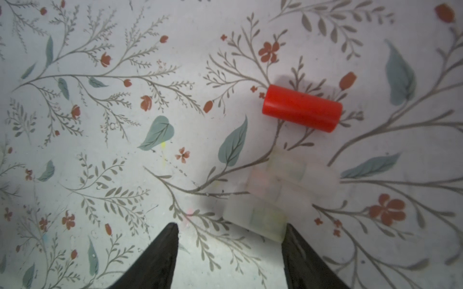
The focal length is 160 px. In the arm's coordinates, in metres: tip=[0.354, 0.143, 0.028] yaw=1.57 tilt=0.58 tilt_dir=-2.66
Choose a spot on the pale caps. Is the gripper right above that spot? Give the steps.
Pale caps: at (254, 217)
Spot straight below the gripper: (234, 222)
Error right in the image ≈ 0.014 m
Error up in the image ≈ 0.004 m
Image right, in the arm's axes = (cos(yaw), sin(yaw)) = (cos(1.57), sin(1.57)) = (0.001, 1.000)
Image up, in the arm's axes = (-sin(yaw), cos(yaw)) = (-1.000, 0.001)
Move = error right × image right + error up × image up = 0.014 × (0.001, 1.000) + 0.004 × (-1.000, 0.001) = (-0.004, 0.014) m
Goal = tip + move = (0.354, 0.143) + (-0.004, 0.014) = (0.350, 0.157) m
Distance to move = √((-0.004)² + 0.014²) = 0.015 m
Lined up (within 0.02 m)? 0.015 < 0.02, so yes
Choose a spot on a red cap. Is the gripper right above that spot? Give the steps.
Red cap: at (301, 111)
Spot straight below the gripper: (234, 222)
Error right in the image ≈ 0.041 m
Error up in the image ≈ 0.064 m
Image right, in the arm's axes = (cos(yaw), sin(yaw)) = (cos(1.57), sin(1.57)) = (0.001, 1.000)
Image up, in the arm's axes = (-sin(yaw), cos(yaw)) = (-1.000, 0.001)
Move = error right × image right + error up × image up = 0.041 × (0.001, 1.000) + 0.064 × (-1.000, 0.001) = (-0.064, 0.041) m
Goal = tip + move = (0.354, 0.143) + (-0.064, 0.041) = (0.290, 0.184) m
Distance to move = √((-0.064)² + 0.041²) = 0.076 m
Lined up (within 0.02 m)? 0.076 ≥ 0.02, so no
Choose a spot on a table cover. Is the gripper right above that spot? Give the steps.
Table cover: at (100, 162)
Spot straight below the gripper: (234, 222)
Error right in the image ≈ -0.118 m
Error up in the image ≈ 0.034 m
Image right, in the arm's axes = (cos(yaw), sin(yaw)) = (cos(1.57), sin(1.57)) = (0.001, 1.000)
Image up, in the arm's axes = (-sin(yaw), cos(yaw)) = (-1.000, 0.001)
Move = error right × image right + error up × image up = -0.118 × (0.001, 1.000) + 0.034 × (-1.000, 0.001) = (-0.034, -0.118) m
Goal = tip + move = (0.354, 0.143) + (-0.034, -0.118) = (0.320, 0.025) m
Distance to move = √((-0.034)² + (-0.118)²) = 0.123 m
Lined up (within 0.02 m)? 0.123 ≥ 0.02, so no
